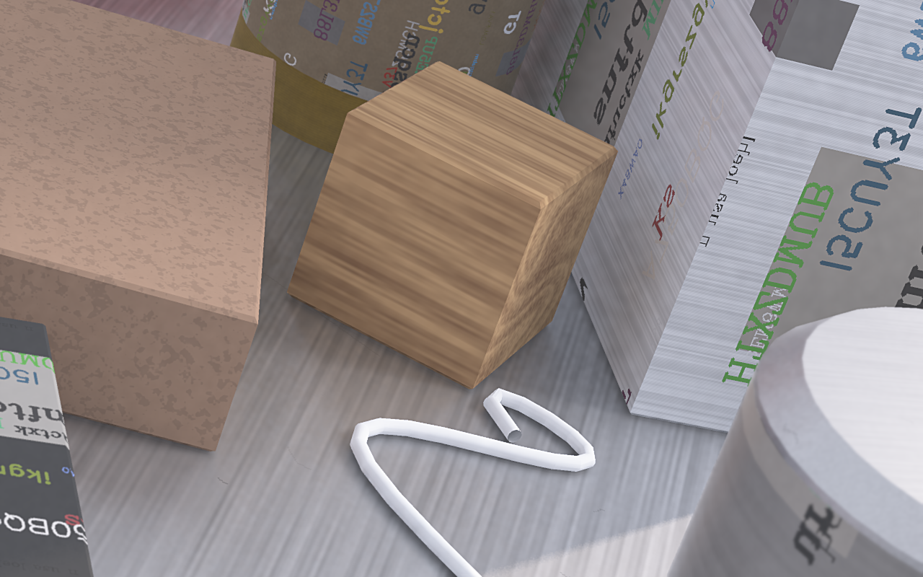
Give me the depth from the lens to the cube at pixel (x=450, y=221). 0.541 meters.
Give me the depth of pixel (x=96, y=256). 0.488 meters.
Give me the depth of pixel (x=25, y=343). 0.452 meters.
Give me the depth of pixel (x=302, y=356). 0.542 meters.
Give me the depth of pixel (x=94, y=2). 0.659 meters.
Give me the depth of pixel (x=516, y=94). 0.673 meters.
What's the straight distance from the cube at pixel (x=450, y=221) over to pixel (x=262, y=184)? About 0.037 meters.
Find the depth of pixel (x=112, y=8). I'd say 0.660 meters.
